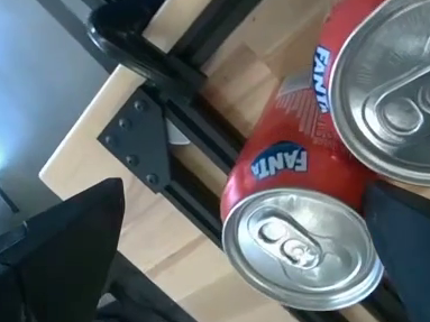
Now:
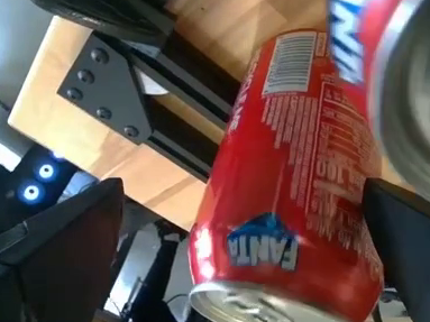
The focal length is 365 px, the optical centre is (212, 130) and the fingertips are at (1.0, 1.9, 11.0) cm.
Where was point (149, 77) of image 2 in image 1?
[177, 128]
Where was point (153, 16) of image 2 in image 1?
[190, 74]
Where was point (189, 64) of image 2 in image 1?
[210, 120]
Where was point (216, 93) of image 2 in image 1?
[229, 144]
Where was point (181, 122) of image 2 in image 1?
[194, 178]
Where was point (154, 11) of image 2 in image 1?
[191, 70]
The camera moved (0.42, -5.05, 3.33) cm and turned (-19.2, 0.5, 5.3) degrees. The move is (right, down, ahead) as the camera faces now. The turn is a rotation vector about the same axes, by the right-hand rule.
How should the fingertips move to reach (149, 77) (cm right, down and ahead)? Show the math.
In image 1: (177, 128)
Lens distortion: small
With the camera's turn undone = (177, 128) rotated by (19.2, -0.5, -5.3) degrees = (166, 5)
Disparity in y = 5 - 77 = -72 px
Pixels from centre = 5 - 130 = -125 px
Depth = (focal length * move down - pixels from centre * move ahead) / disparity = (365 * (-5.05) - (-125) * 3.33) / (-72) = (-1843.25 - (-416.25)) / (-72) = -1427 / (-72) = 19.8 cm
Right of the camera = (x - centre x) * depth / focal length = (149 - 212) * 19.8 / 365 = -3.4 cm
Down from the camera = (y - centre y) * depth / focal length = (77 - 130) * 19.8 / 365 = -2.9 cm
From the fingertips = (right, down, depth) - fingertips = (-3.4, -2.9, 19.8) - (1.0, 1.9, 11.0) = (-4.4, -4.8, 8.8) cm
Between the fingers? no
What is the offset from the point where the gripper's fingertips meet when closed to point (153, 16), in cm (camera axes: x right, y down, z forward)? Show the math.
In image 1: (190, 74)
Lens distortion: small
With the camera's turn undone = (190, 74) rotated by (19.2, -0.5, -5.3) degrees = (172, -60)
Disparity in y = -60 - 16 = -76 px
Pixels from centre = -60 - 130 = -190 px
Depth = (focal length * move down - pixels from centre * move ahead) / disparity = (365 * (-5.05) - (-190) * 3.33) / (-76) = (-1843.25 - (-632.7)) / (-76) = -1210.55 / (-76) = 15.9 cm
Right of the camera = (x - centre x) * depth / focal length = (153 - 212) * 15.9 / 365 = -2.6 cm
Down from the camera = (y - centre y) * depth / focal length = (16 - 130) * 15.9 / 365 = -5.0 cm
From the fingertips = (right, down, depth) - fingertips = (-2.6, -5.0, 15.9) - (1.0, 1.9, 11.0) = (-3.6, -6.9, 4.9) cm
Between the fingers? no
